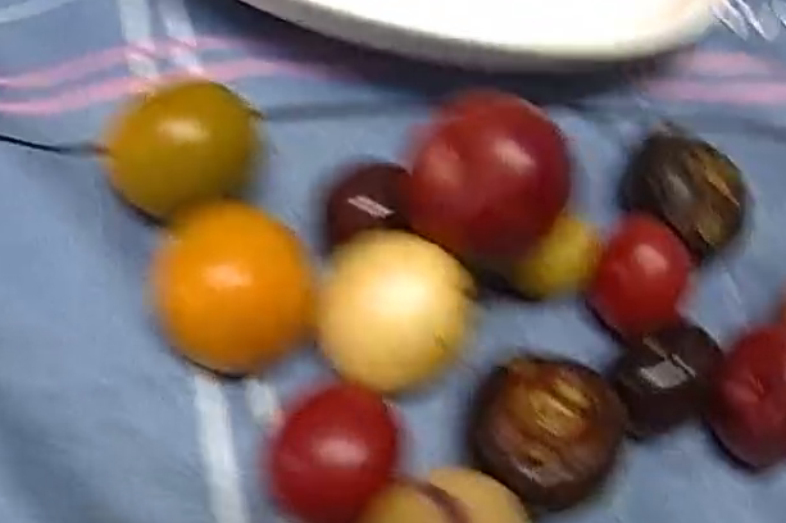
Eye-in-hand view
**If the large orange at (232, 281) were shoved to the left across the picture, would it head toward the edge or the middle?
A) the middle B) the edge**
B) the edge

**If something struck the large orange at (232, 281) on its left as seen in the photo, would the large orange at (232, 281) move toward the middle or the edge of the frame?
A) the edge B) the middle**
B) the middle

